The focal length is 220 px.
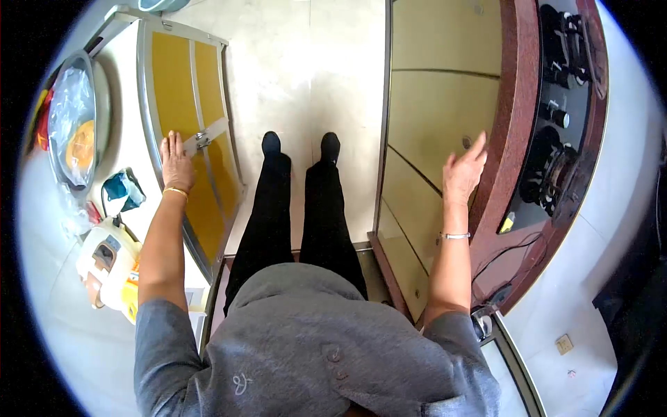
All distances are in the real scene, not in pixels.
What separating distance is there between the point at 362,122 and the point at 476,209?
2.501ft

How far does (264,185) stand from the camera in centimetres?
84.4

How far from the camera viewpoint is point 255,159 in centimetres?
100.5

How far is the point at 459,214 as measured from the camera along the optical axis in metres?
0.36

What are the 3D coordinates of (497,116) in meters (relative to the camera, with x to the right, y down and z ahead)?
(0.278, -0.174, 0.292)

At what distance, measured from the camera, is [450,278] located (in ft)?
1.15

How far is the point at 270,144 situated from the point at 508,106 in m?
1.00

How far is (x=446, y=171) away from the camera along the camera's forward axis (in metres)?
0.37

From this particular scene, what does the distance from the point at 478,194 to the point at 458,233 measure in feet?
0.36

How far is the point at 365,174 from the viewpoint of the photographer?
1.18 m

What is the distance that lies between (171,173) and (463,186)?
1.913 ft

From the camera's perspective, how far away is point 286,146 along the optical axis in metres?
1.02

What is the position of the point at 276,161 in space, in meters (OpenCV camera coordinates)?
(-0.340, -0.242, 0.993)

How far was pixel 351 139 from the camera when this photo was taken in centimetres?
105.4

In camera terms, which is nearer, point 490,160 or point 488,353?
point 490,160

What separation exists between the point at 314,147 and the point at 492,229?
0.89 m

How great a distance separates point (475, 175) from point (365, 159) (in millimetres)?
804

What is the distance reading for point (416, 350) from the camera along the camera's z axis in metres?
0.18

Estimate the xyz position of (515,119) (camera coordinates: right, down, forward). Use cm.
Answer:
(29.8, -16.2, 26.6)
